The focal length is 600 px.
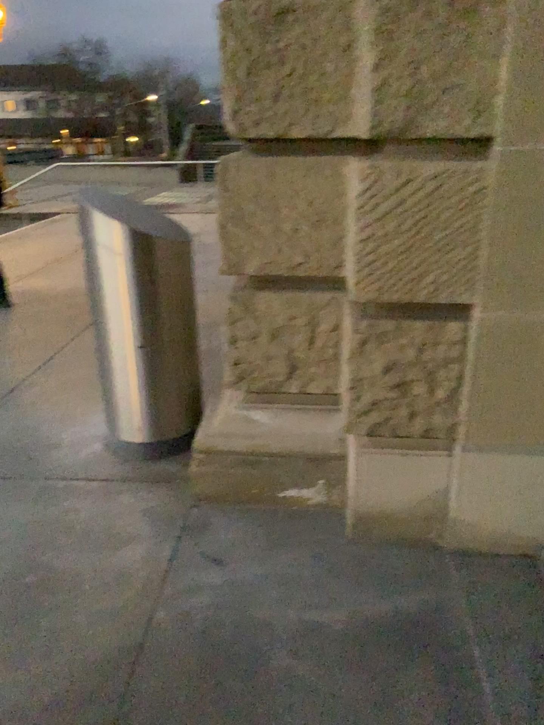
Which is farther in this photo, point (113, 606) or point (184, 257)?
point (184, 257)

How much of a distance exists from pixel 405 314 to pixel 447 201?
400mm

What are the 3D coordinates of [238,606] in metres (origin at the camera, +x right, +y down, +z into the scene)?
(-0.11, 0.86, 2.06)

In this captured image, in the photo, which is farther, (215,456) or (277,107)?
(215,456)

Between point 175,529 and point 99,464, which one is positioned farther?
point 99,464

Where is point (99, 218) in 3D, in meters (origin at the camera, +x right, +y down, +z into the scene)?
(-0.76, -0.60, 2.65)

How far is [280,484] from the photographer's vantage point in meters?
2.57

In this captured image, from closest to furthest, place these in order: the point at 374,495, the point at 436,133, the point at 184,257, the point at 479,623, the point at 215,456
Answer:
the point at 436,133 → the point at 479,623 → the point at 374,495 → the point at 215,456 → the point at 184,257

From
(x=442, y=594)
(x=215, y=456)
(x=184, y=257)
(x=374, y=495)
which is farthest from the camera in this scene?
(x=184, y=257)

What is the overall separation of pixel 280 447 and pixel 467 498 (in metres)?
0.77

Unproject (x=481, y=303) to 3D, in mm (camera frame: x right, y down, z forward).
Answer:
(687, -168, 1963)

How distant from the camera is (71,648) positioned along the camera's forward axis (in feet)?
6.23

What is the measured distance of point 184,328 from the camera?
2.86m

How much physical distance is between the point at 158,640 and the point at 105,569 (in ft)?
1.38

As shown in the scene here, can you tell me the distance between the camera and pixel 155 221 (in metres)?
2.84

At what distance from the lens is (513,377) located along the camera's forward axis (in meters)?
2.04

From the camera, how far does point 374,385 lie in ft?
6.97

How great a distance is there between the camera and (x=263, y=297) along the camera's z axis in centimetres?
241

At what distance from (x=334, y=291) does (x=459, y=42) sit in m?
0.98

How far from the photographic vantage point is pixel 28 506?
8.62ft

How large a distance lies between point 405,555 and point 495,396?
2.34ft

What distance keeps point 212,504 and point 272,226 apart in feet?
3.94

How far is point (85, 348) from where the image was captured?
4.49 metres
